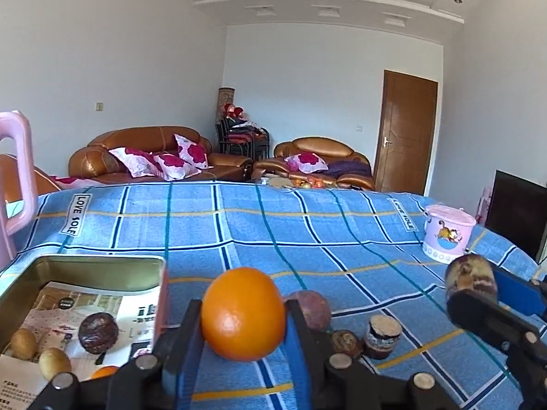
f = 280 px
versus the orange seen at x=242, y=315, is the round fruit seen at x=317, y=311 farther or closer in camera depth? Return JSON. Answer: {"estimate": "farther"}
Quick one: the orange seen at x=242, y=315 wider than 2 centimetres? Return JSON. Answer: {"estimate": true}
